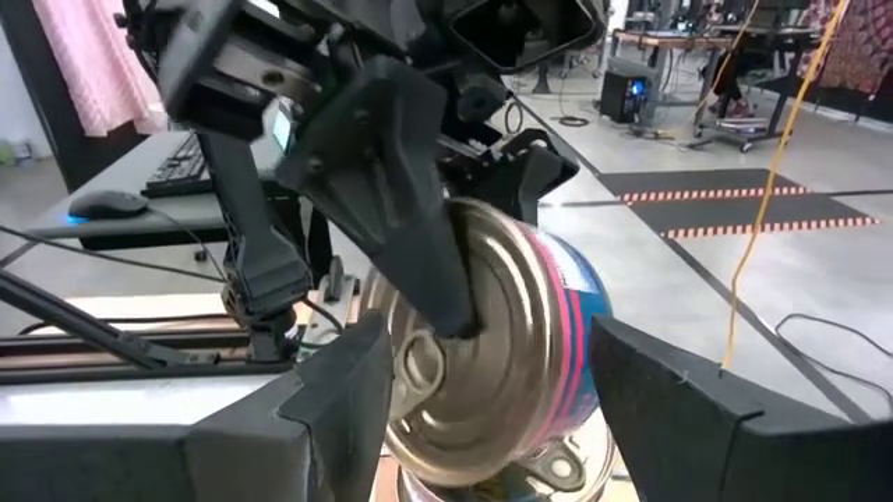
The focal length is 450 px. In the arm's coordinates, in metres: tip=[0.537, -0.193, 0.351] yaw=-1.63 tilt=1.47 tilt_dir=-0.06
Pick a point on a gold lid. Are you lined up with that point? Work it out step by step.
Gold lid: at (489, 350)
Where the gripper would land if it went straight down: (484, 455)
Gap right in the picture ≈ 0.001 m
Gap up in the picture ≈ 0.017 m
Picture right, in the arm's axes = (cos(yaw), sin(yaw)) = (cos(-1.63), sin(-1.63)) = (-0.059, -0.998)
Picture up, in the arm's axes = (-sin(yaw), cos(yaw)) = (0.998, -0.059)
Move = gap right × picture right + gap up × picture up = 0.001 × (-0.059, -0.998) + 0.017 × (0.998, -0.059) = (0.017, -0.002) m
New position = tip + move = (0.537, -0.193) + (0.017, -0.002) = (0.554, -0.195) m
Length of the move = √(0.017² + (-0.002)²) = 0.017 m
Lined up (within 0.02 m)? 0.017 < 0.02, so yes
